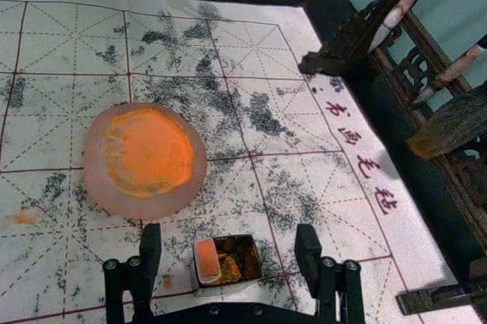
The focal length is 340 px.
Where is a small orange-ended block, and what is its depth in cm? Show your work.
Location: (206, 249)
Opposite edges: (205, 239), (211, 275)
Apparent size = √((211 - 205)² + (275 - 239)²) = 36 px
Real size ≈ 1.7 cm
Distance from the camera = focal length · real size / apparent size = 340 · 1.7 / 36 = 16.1 cm
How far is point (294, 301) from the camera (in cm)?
23.2
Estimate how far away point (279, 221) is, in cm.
26.6
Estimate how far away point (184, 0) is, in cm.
42.0
